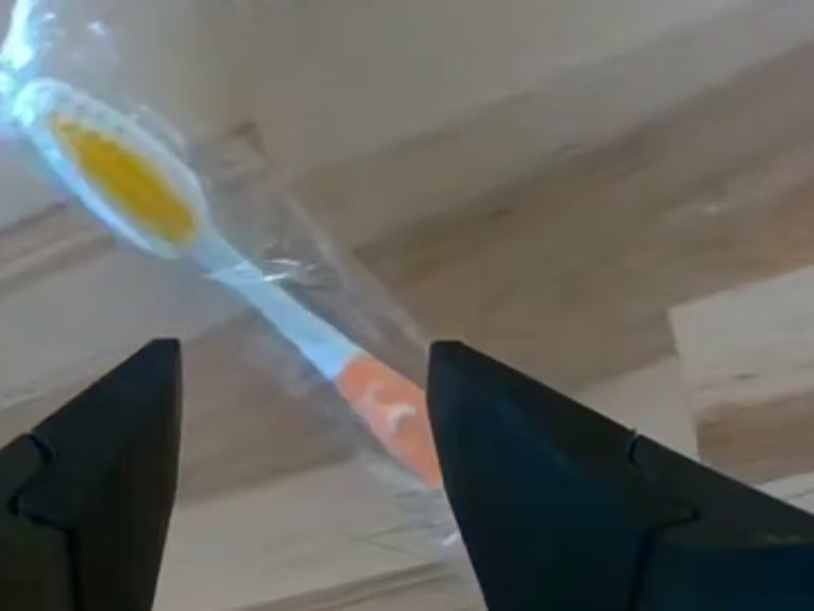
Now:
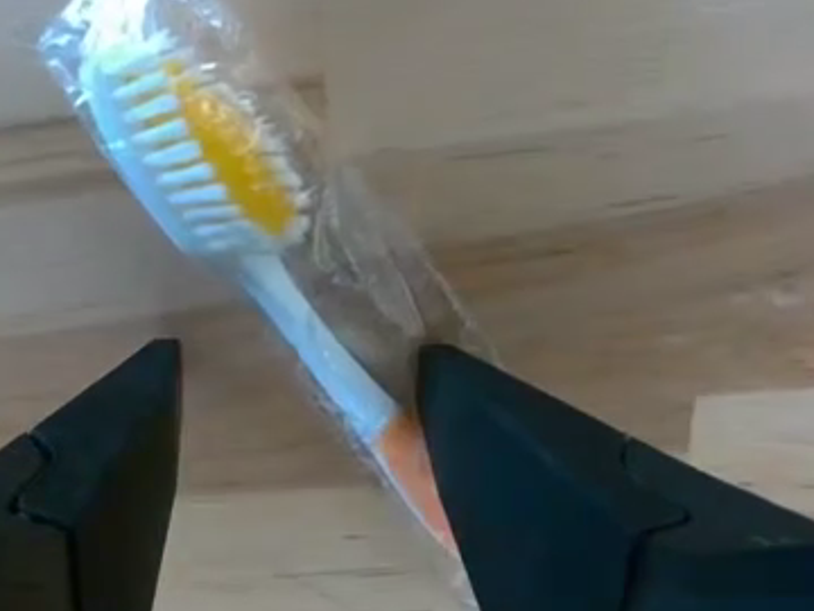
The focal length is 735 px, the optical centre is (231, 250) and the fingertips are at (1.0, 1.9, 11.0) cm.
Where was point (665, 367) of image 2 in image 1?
[631, 289]
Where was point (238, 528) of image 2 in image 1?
[290, 508]
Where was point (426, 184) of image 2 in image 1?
[367, 185]
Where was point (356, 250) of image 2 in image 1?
[324, 259]
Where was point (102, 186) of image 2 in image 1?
[108, 250]
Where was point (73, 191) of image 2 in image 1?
[86, 259]
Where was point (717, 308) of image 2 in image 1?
[658, 228]
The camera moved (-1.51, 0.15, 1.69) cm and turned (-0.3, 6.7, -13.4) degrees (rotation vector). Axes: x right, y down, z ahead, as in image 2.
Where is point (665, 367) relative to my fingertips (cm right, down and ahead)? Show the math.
Match in image 1: (631, 289)
Lens distortion: small
Corrected for the turn = (631, 289) rotated by (0.3, -6.7, 13.4) degrees = (508, 360)
Shift in x = 508 − 665 = -157 px
Pixels from centre = 508 − 231 = 277 px
Depth = (focal length × move right − pixels from centre × move ahead) ÷ shift = (735 × (-1.51) − 277 × 1.69) ÷ (-157) = (-1109.85 − 468.13) ÷ (-157) = -1577.98 ÷ (-157) = 10.1 cm
Right of the camera = (x − centre x) × depth ÷ focal length = (665 − 231) × 10.1 ÷ 735 = 6.0 cm
Down from the camera = (y − centre y) × depth ÷ focal length = (367 − 250) × 10.1 ÷ 735 = 1.6 cm
From the fingertips = (right, down, depth) − fingertips = (6.0, 1.6, 10.1) − (1.0, 1.9, 11.0) = (5.0, -0.3, -0.9) cm
If I closed now, would that point be between the fingertips? no
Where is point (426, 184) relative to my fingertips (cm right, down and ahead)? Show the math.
Match in image 1: (367, 185)
Lens distortion: small
Corrected for the turn = (367, 185) rotated by (0.3, -6.7, 13.4) degrees = (292, 205)
Shift in x = 292 − 426 = -134 px
Pixels from centre = 292 − 231 = 61 px
Depth = (focal length × move right − pixels from centre × move ahead) ÷ shift = (735 × (-1.51) − 61 × 1.69) ÷ (-134) = (-1109.85 − 103.09) ÷ (-134) = -1212.94 ÷ (-134) = 9.1 cm
Right of the camera = (x − centre x) × depth ÷ focal length = (426 − 231) × 9.1 ÷ 735 = 2.4 cm
Down from the camera = (y − centre y) × depth ÷ focal length = (184 − 250) × 9.1 ÷ 735 = -0.8 cm
From the fingertips = (right, down, depth) − fingertips = (2.4, -0.8, 9.1) − (1.0, 1.9, 11.0) = (1.4, -2.7, -1.9) cm
If I closed now, would that point be between the fingertips? no
